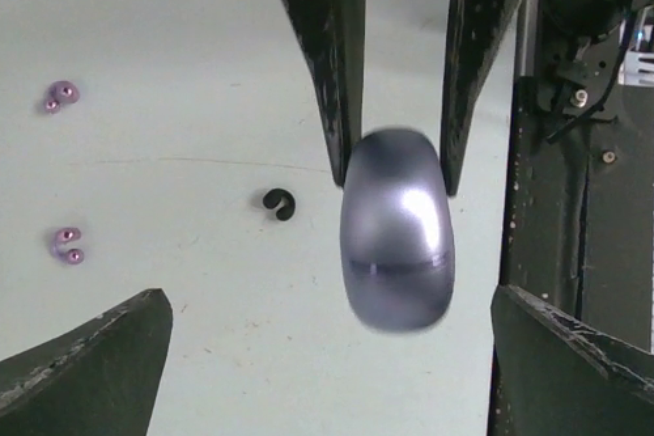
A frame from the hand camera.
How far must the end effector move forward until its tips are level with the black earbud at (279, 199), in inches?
About 8.7 inches, forward only.
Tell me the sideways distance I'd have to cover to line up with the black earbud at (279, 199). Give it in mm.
It's 42 millimeters to the left.
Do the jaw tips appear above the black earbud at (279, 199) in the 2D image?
No.
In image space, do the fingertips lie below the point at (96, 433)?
No.
